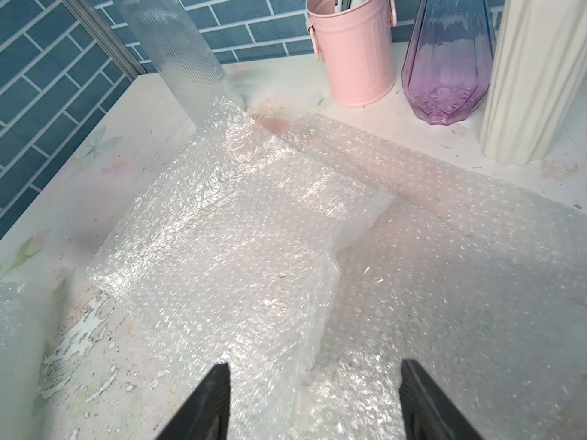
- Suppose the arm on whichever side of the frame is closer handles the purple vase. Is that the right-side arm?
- Yes
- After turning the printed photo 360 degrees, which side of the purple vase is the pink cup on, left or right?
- Left
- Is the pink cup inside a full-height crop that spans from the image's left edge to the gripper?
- No
